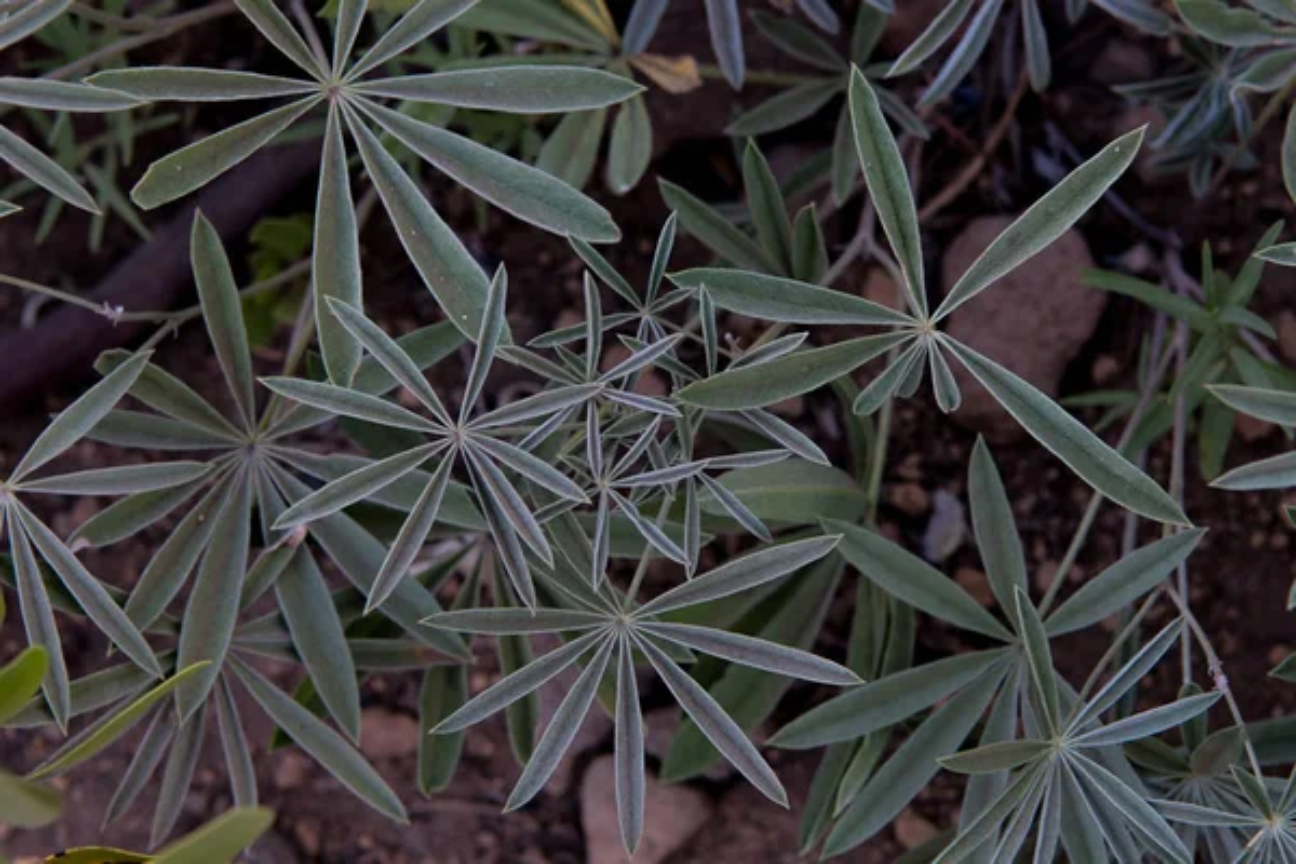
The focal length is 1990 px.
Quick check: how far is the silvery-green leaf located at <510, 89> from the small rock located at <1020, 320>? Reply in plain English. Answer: I'd say 14.4 cm.
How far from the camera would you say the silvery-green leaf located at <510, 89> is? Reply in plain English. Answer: 27.0 cm or so.
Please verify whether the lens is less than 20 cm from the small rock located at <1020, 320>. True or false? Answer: False
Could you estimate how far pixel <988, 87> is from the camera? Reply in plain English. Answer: About 39.1 cm from the camera.
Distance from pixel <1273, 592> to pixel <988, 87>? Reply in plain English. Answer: It's about 11.2 cm.
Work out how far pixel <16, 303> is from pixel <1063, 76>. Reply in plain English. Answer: They're about 22.6 cm apart.
